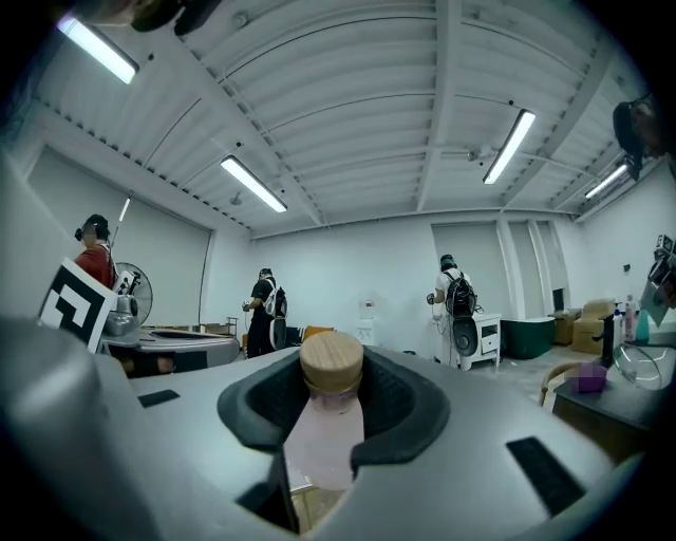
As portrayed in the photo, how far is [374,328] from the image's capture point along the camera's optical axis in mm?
2226

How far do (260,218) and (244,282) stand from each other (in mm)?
1466

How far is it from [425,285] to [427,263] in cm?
38.1

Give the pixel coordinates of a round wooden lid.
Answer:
(332, 364)

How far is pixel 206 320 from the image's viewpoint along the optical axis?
231.0cm

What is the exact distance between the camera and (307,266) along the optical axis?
3040 mm

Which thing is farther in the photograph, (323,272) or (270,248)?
(270,248)

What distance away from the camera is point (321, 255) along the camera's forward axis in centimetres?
302.1

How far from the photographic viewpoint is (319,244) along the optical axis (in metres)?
3.084

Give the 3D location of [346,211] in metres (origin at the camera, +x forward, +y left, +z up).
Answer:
(2.907, -0.194, 1.038)

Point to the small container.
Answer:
(325, 428)

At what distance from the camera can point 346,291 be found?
2.738 m

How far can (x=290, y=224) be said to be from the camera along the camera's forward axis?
3201 millimetres

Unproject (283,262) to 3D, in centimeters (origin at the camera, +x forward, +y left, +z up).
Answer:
(320.3, 110.3, 8.5)

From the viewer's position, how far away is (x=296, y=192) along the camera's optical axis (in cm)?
213.6

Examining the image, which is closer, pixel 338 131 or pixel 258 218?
pixel 338 131

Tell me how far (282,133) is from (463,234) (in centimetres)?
326.4

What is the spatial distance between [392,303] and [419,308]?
0.452 meters

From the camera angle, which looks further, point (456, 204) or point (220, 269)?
point (220, 269)
